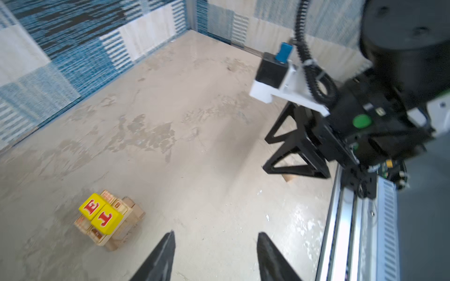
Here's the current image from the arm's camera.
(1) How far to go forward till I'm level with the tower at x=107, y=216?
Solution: 104 mm
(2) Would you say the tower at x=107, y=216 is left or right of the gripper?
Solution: Left
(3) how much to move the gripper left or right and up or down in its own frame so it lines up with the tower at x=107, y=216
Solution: Left by 164 mm, down by 124 mm
